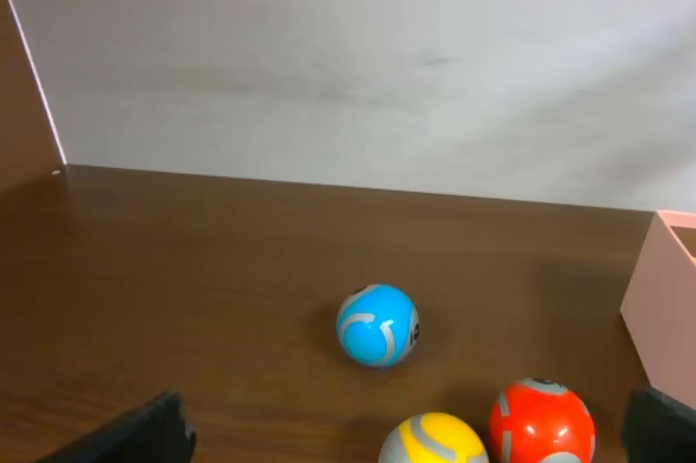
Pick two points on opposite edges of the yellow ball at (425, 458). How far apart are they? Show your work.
Actual size ≈ 5.5 cm
Edge pixels: (380, 458), (486, 458)
Size in the image = 486 - 380 = 106 px
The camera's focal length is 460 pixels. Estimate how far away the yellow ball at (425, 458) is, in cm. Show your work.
Distance from the camera = focal length × actual size / size in the image = 460 × 5.5 / 106 = 23.9 cm
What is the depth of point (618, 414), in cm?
31.5
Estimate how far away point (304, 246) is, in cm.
49.5
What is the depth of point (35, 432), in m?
0.282
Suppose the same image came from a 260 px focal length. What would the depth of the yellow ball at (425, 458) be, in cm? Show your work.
Distance from the camera = focal length × actual size / size in the image = 260 × 5.5 / 106 = 13.5 cm
